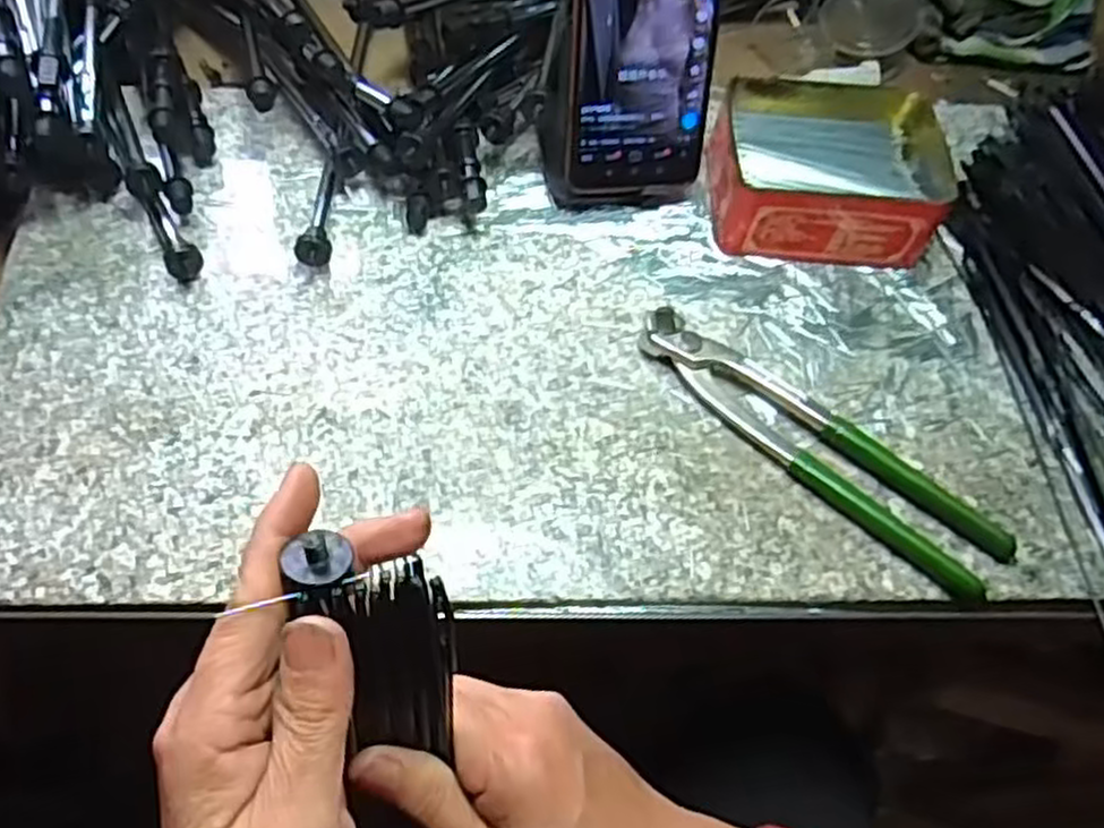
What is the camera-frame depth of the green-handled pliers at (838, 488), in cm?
42.7
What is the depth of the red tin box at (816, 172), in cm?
50.8
